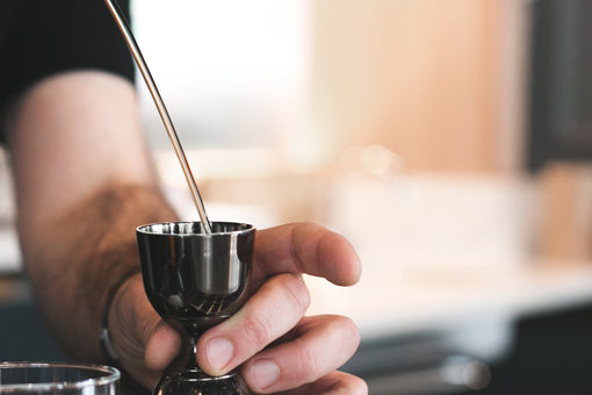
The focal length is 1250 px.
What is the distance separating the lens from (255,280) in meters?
0.62

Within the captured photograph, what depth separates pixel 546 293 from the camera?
2.64m

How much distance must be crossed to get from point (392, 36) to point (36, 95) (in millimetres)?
2487

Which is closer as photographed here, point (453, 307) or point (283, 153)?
point (453, 307)

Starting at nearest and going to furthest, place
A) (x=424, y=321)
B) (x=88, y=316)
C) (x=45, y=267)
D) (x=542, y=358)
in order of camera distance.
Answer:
(x=88, y=316)
(x=45, y=267)
(x=424, y=321)
(x=542, y=358)

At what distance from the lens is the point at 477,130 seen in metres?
3.52

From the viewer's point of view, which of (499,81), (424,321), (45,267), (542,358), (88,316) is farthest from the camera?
(499,81)

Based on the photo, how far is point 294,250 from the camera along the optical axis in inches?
23.6

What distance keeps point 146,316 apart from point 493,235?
8.51 ft

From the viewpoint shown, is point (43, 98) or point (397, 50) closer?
point (43, 98)

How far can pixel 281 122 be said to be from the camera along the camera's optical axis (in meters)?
3.39

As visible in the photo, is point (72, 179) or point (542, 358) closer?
point (72, 179)

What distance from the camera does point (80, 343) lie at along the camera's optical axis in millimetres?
808

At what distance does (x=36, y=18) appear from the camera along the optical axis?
42.0 inches

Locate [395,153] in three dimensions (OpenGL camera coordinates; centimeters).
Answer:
(28, 12, -347)

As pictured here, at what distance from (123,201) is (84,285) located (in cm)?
11

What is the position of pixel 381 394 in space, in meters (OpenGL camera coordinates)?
(0.16, -0.37, -2.30)

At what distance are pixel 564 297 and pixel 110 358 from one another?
2.12 metres

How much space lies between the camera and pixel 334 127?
3.49 meters

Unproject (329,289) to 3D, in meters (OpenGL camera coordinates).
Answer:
(0.06, -0.18, -2.42)

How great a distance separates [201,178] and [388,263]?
503 mm

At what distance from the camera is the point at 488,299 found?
97.1 inches

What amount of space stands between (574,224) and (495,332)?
0.55 metres
